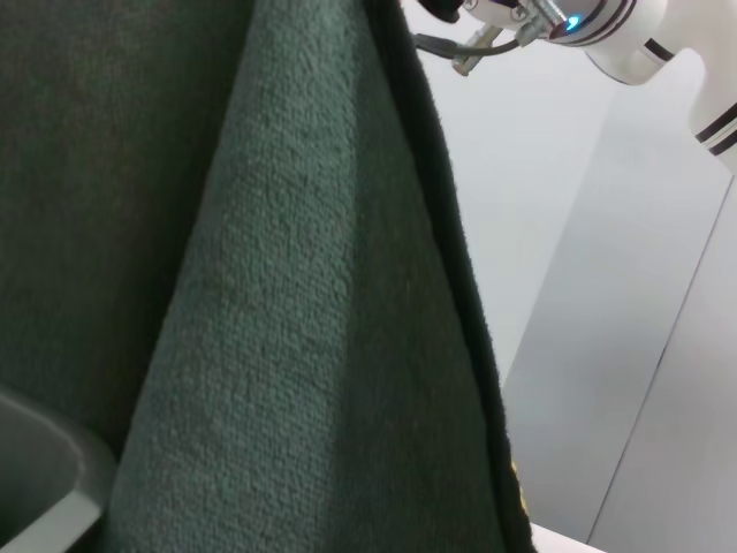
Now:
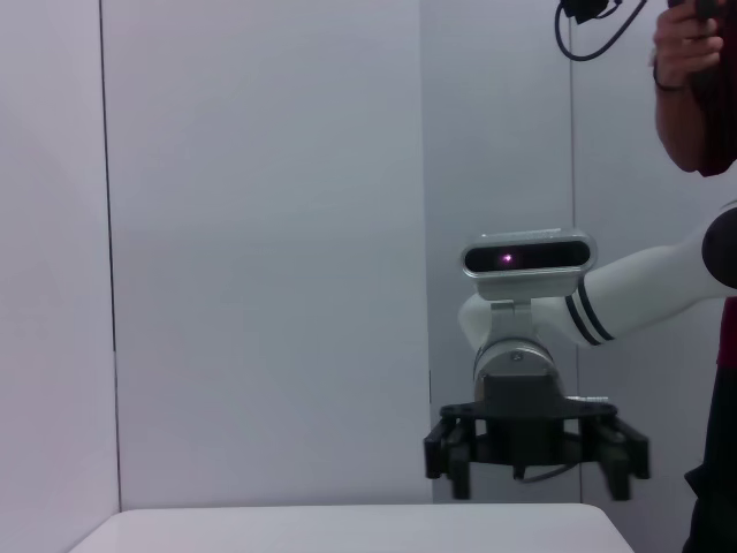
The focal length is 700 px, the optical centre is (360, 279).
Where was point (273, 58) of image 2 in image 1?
out of view
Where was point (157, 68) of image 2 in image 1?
out of view
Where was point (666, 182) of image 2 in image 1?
out of view
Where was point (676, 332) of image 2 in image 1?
out of view
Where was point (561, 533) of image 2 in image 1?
out of view
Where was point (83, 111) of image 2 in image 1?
out of view
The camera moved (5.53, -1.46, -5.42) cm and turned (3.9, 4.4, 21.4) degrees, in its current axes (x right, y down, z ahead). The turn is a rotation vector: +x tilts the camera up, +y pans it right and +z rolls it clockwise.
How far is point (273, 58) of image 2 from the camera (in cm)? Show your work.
Match in image 1: out of view, so can't triangulate
Estimated depth: about 84.4 cm
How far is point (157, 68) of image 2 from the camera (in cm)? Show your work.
Match in image 1: out of view, so can't triangulate
Estimated depth: about 84.5 cm
